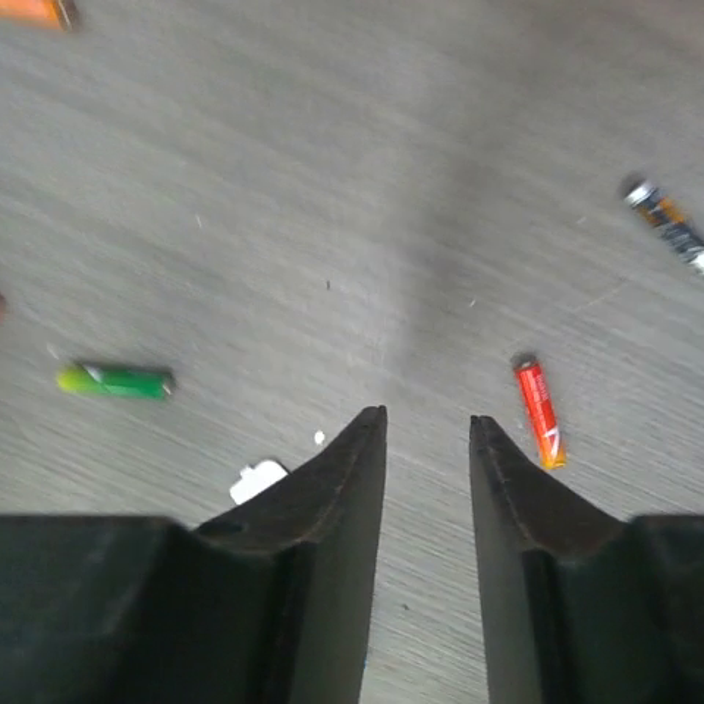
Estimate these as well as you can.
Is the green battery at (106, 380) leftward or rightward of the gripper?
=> Left.
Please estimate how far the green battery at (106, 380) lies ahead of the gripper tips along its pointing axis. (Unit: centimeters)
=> 5.1 cm along the approach axis.
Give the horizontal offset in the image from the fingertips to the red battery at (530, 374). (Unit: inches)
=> Best guess: 1.5 in right.
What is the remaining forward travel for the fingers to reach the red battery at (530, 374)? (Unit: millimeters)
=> Roughly 49 mm.
